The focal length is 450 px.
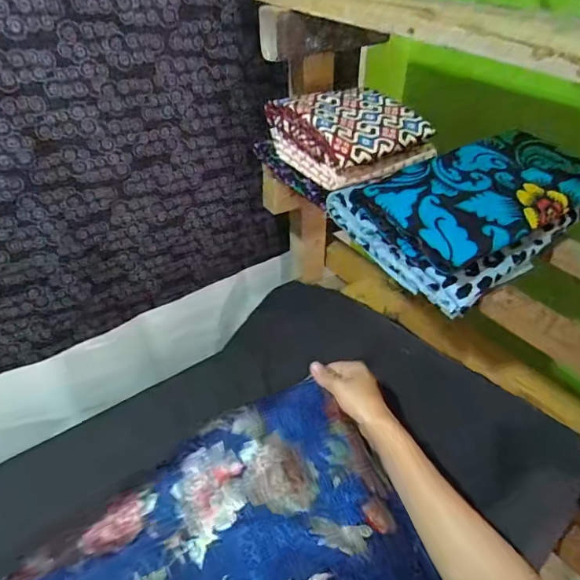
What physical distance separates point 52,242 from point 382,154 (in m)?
0.454

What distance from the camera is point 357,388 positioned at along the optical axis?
49.9cm

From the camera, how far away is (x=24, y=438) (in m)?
0.775

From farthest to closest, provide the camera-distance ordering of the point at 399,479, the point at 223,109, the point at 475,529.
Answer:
1. the point at 223,109
2. the point at 399,479
3. the point at 475,529

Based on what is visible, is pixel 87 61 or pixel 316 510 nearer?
pixel 316 510

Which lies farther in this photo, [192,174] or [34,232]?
[192,174]

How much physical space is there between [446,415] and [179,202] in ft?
1.759

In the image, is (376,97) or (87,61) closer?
(87,61)

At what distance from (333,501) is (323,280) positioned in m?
0.514

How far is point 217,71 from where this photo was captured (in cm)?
64.6

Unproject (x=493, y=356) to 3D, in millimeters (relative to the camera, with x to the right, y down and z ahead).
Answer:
(300, 98, 643)

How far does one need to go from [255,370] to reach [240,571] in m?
0.321

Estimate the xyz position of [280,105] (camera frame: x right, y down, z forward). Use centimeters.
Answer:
(-1.2, -23.6, 58.4)

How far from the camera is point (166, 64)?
1.976 feet

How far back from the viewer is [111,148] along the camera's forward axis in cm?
61.1

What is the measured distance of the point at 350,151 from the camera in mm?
532

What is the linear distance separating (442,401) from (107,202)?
0.580m

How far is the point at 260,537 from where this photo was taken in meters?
0.377

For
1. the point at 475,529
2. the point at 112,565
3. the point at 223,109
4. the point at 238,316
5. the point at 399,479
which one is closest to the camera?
the point at 112,565

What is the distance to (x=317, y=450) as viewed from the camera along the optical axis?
45.4cm

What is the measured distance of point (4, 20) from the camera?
1.576 feet

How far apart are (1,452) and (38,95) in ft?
1.911

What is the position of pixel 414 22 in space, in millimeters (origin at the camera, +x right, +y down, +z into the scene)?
(117, -249, 425)
